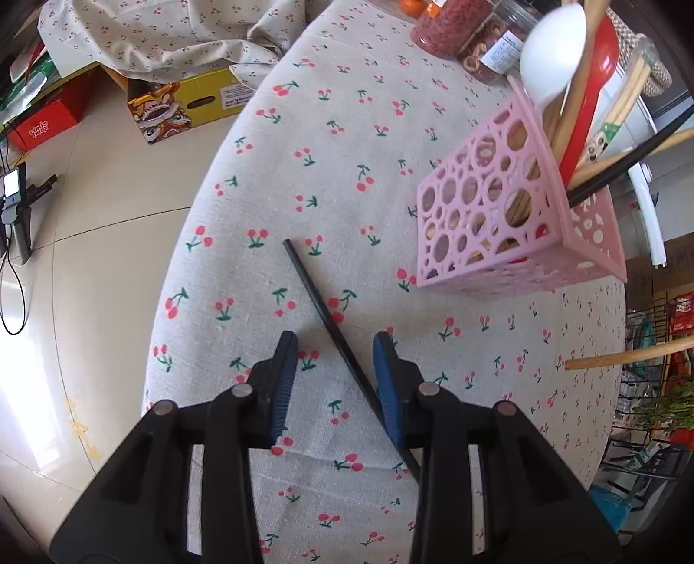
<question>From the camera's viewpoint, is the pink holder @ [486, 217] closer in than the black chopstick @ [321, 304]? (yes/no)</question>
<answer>yes</answer>
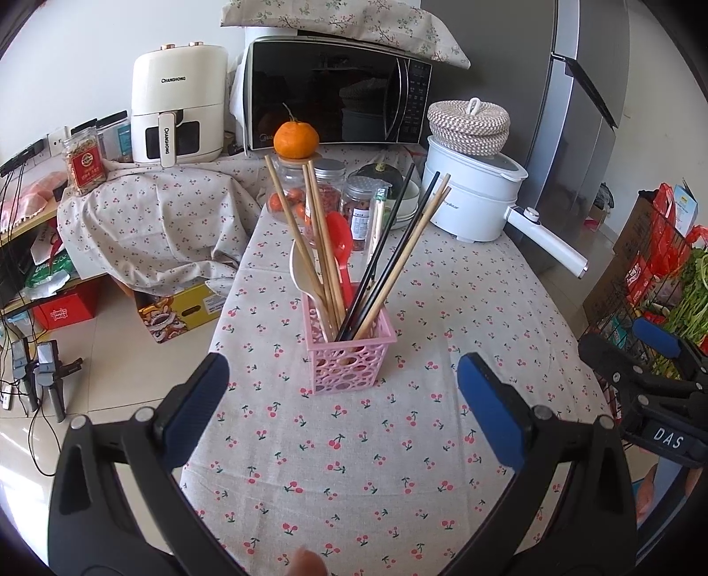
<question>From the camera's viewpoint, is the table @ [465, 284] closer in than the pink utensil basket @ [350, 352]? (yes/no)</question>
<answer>no</answer>
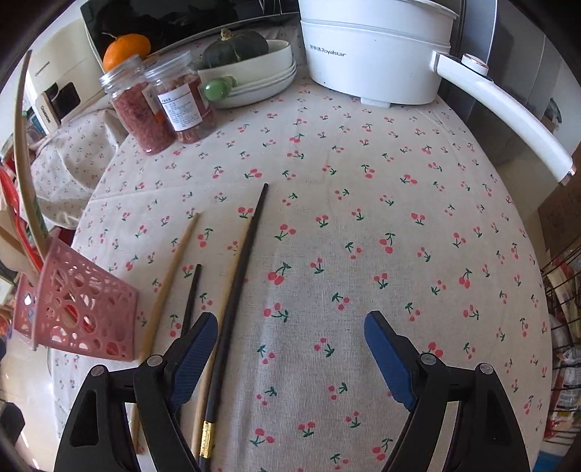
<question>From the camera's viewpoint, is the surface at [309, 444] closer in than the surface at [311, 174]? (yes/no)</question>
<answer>yes</answer>
